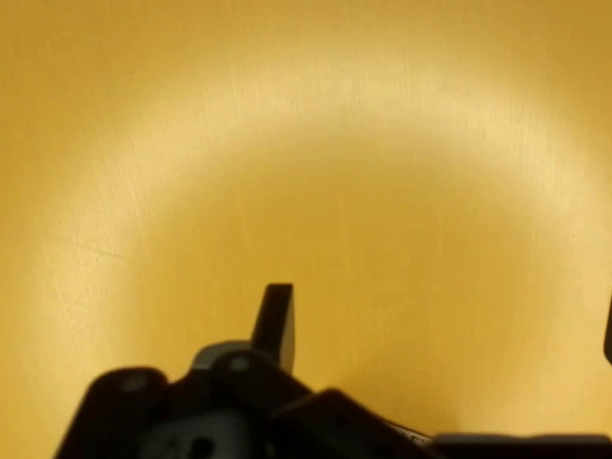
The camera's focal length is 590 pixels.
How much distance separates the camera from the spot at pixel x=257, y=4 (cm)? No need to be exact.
53
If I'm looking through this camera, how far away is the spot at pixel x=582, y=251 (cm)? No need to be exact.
64
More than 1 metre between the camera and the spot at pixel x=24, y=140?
No.
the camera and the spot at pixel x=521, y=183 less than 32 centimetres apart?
No.
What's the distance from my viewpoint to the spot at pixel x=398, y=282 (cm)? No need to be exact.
66
